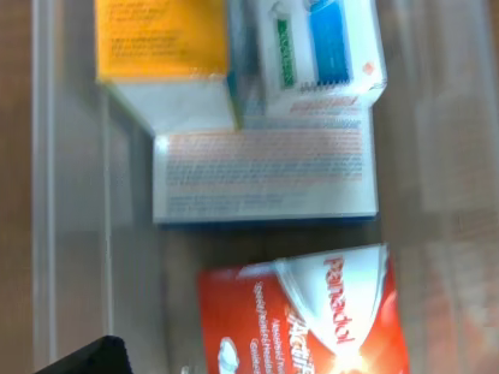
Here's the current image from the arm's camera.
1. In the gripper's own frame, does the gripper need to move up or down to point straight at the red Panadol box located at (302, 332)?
For pointing at the red Panadol box located at (302, 332), the required vertical shift in the end effector's frame is down.
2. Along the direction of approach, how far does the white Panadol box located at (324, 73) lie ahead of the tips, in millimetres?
96 millimetres or so.
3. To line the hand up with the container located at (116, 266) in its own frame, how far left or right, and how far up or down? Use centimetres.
In the gripper's own frame, pointing the fingers straight at the container located at (116, 266) calls for a shift of 9.4 centimetres to the left and 3.4 centimetres down.
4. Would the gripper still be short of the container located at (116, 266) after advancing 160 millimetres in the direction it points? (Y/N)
N
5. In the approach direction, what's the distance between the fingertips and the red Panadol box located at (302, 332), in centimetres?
The red Panadol box located at (302, 332) is 5.4 centimetres ahead.
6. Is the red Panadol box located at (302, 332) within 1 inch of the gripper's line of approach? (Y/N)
N
